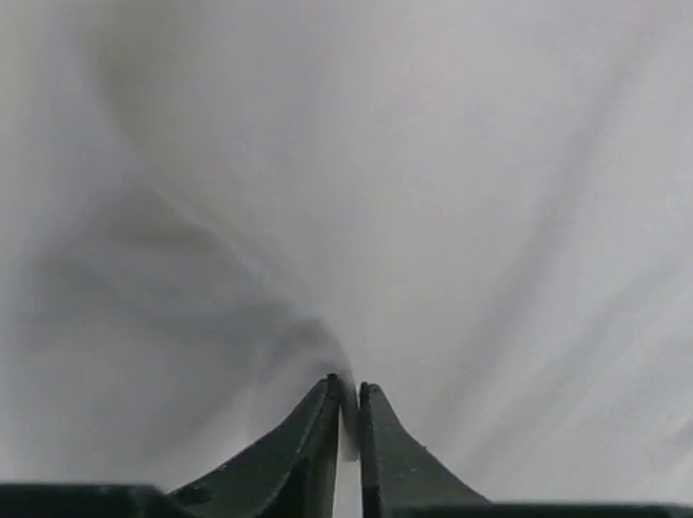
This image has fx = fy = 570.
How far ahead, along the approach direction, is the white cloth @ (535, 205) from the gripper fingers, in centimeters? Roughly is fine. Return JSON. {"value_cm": 8}
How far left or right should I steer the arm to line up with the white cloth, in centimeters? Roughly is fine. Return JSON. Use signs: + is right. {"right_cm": 6}
